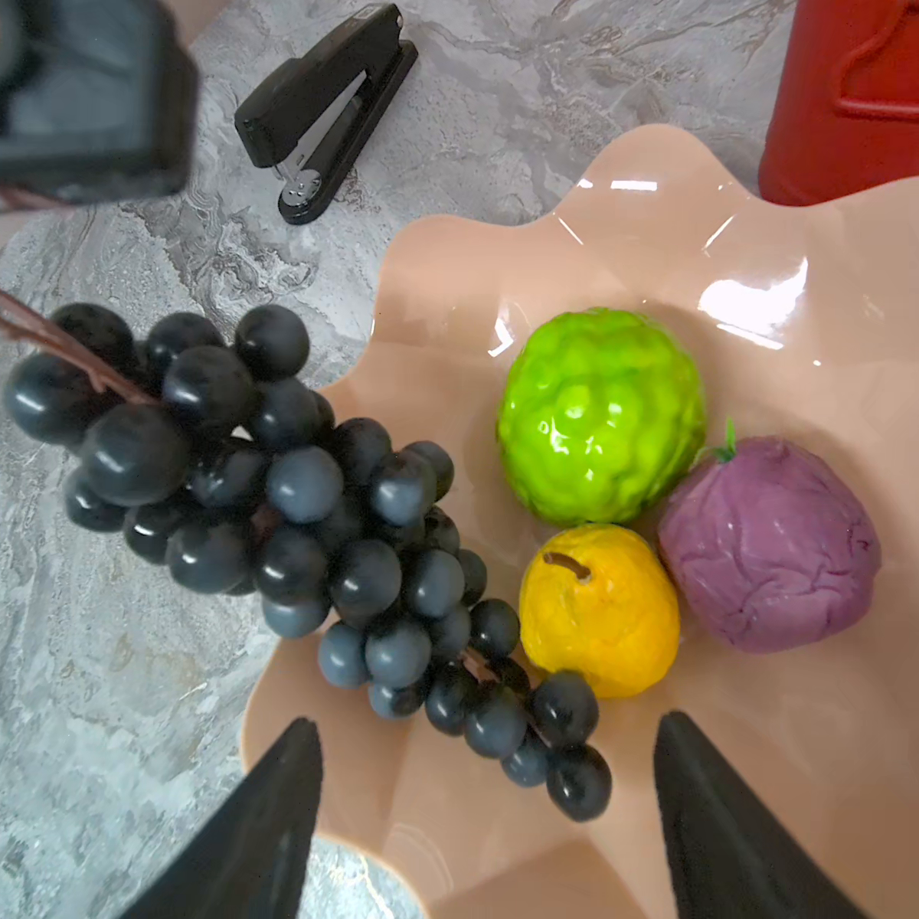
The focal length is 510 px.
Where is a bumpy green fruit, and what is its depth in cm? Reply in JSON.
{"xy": [601, 426], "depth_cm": 14.5}
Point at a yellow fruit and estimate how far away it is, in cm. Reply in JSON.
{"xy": [596, 607], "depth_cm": 14.3}
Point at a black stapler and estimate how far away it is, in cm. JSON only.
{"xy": [310, 116], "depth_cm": 31.1}
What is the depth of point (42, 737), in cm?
24.8
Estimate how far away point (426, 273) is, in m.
0.206
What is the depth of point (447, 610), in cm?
14.3
